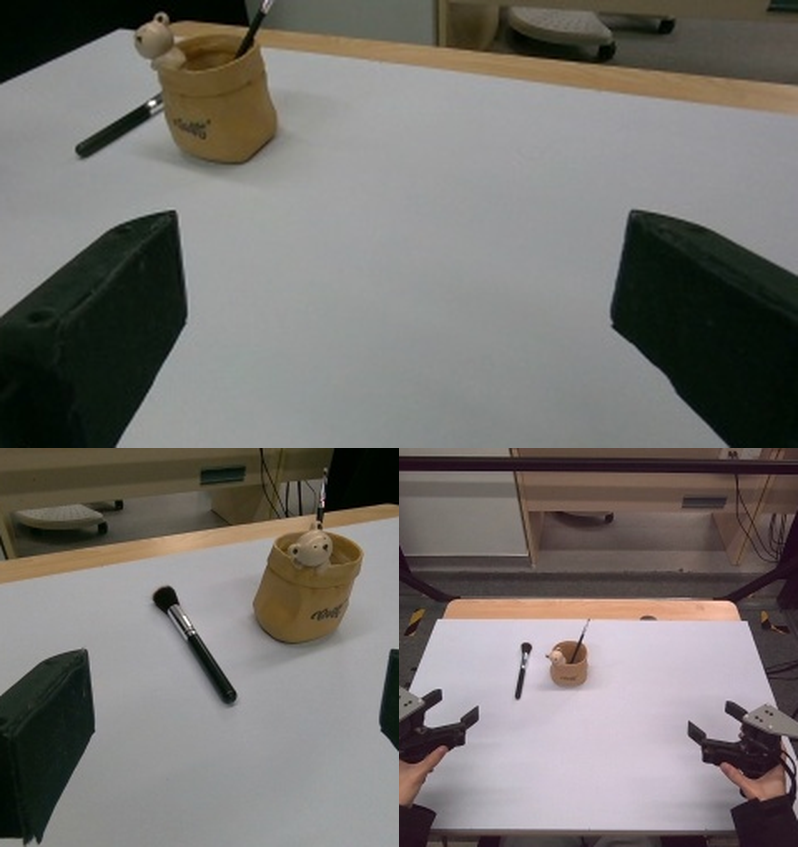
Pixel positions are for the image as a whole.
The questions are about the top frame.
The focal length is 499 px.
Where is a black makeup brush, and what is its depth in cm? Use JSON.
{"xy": [117, 128], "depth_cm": 43.1}
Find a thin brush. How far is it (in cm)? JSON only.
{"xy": [263, 7], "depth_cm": 35.9}
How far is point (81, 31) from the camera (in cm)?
129.1
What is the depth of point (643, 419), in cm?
19.6
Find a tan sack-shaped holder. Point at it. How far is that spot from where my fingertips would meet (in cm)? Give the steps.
Where the fingertips would meet: pixel (393, 228), depth ≈ 11.2 cm
Tan sack-shaped holder: pixel (216, 99), depth ≈ 34.3 cm
Forward = object depth − fingertip depth = 34.3 − 11.2 = 23.1 cm
Right of the fingertips ≈ -10.4 cm
Down from the fingertips ≈ -7.6 cm
Straight-line distance = √(forward² + right² + down²) = √(23.1² + (-10.4)² + (-7.6)²) = 26.4 cm
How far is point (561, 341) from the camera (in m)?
0.228
